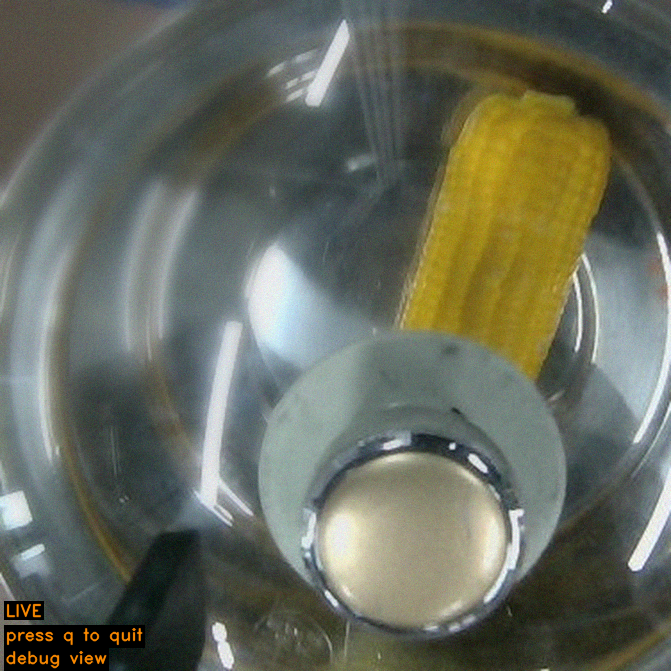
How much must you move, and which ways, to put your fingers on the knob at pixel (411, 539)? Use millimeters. Left 7 mm, up 1 mm and back 1 mm.
